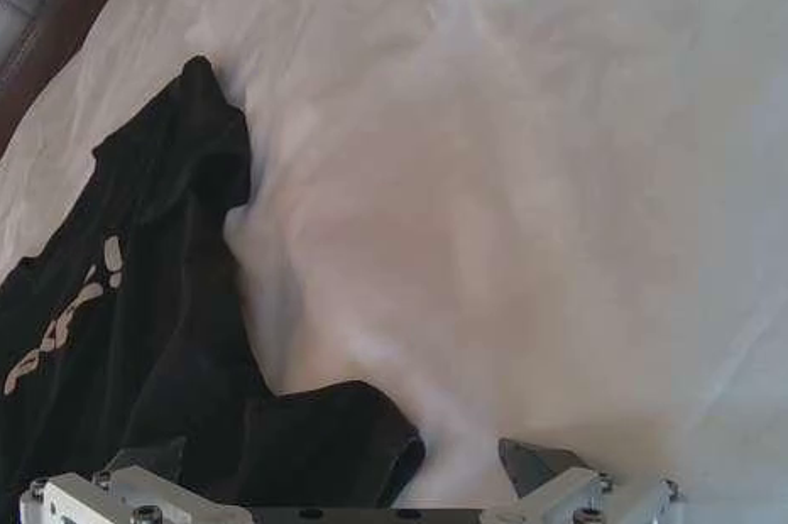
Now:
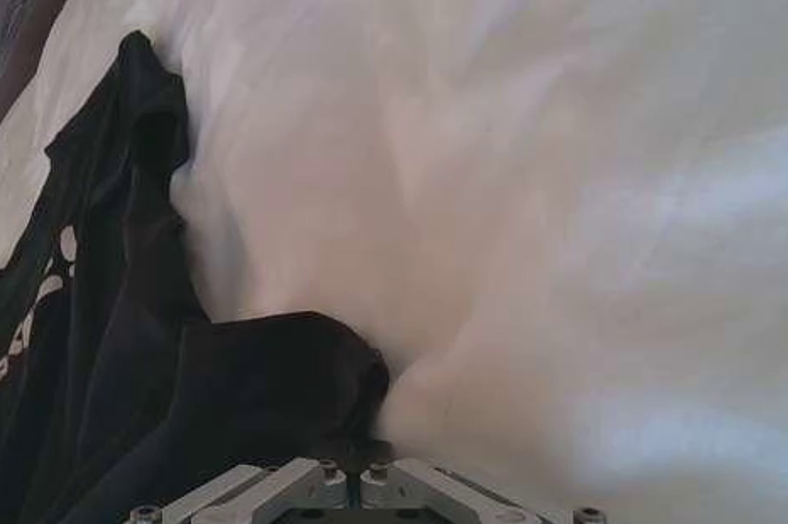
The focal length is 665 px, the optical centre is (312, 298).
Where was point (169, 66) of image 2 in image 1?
[231, 98]
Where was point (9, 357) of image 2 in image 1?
[40, 352]
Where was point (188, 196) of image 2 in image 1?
[244, 239]
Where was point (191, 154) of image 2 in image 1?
[252, 198]
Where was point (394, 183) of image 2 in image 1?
[461, 289]
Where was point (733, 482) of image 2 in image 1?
out of view
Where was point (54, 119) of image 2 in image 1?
[99, 115]
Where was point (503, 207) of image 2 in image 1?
[563, 342]
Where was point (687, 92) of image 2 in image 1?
[740, 285]
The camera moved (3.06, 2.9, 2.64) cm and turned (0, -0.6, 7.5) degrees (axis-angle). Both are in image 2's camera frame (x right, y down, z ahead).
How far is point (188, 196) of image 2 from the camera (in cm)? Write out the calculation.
Same point in image 1: (244, 239)
Lens distortion: small
Corrected for the turn = (244, 239) rotated by (0, 0.6, -7.5) degrees = (244, 248)
Parallax in x = 244 - 188 = 56 px
Pixels from centre = 244 - 312 = -68 px
Depth = (focal length * move right - pixels from centre * move ahead) / parallax = (665 * 3.06 - (-68) * 2.64) / 56 = (2034.9 - (-179.52)) / 56 = 2214.42 / 56 = 39.5 cm
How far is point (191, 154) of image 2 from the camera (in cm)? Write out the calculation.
Same point in image 1: (252, 198)
Lens distortion: small
Corrected for the turn = (252, 198) rotated by (0, 0.6, -7.5) degrees = (246, 206)
Parallax in x = 246 - 191 = 55 px
Pixels from centre = 246 - 312 = -66 px
Depth = (focal length * move right - pixels from centre * move ahead) / parallax = (665 * 3.06 - (-66) * 2.64) / 55 = (2034.9 - (-174.24)) / 55 = 2209.14 / 55 = 40.2 cm
